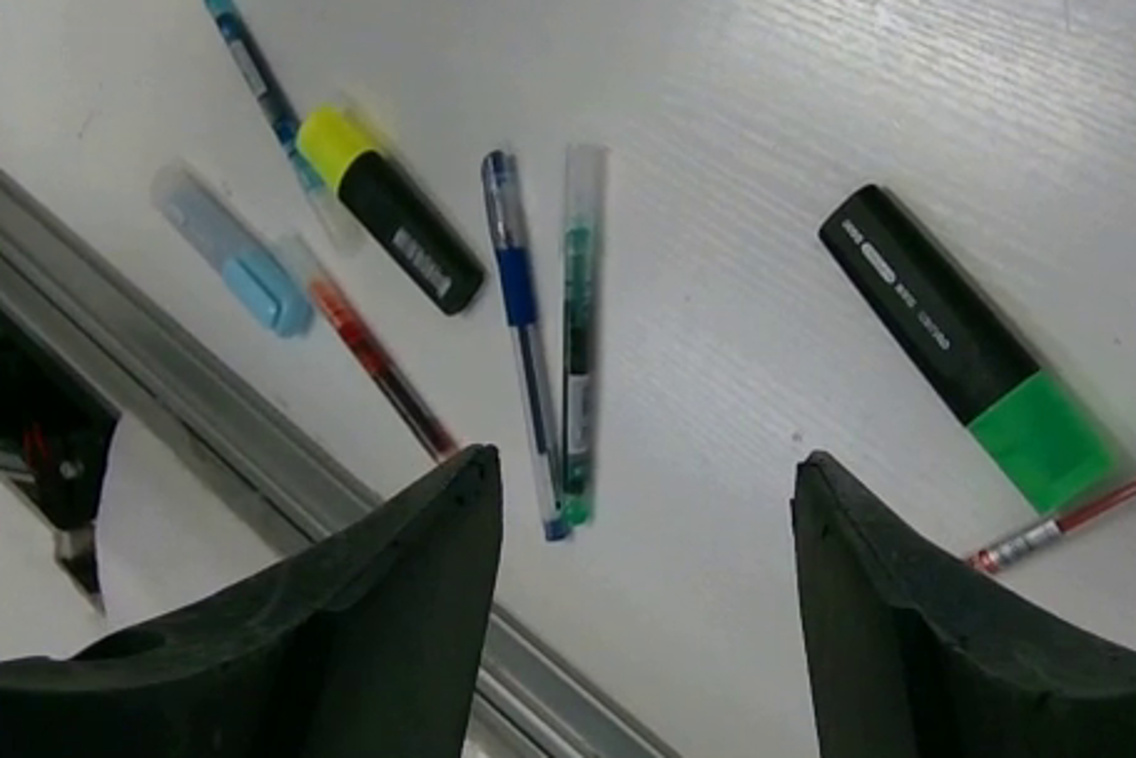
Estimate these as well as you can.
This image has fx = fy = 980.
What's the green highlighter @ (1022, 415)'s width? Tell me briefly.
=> Somewhere near 2.6 centimetres.
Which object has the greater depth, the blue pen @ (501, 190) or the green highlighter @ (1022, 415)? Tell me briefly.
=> The blue pen, by depth.
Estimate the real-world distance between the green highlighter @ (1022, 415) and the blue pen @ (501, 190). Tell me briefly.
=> It comes to 20.5 centimetres.
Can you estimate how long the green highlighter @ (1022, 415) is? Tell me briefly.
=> close to 10.5 centimetres
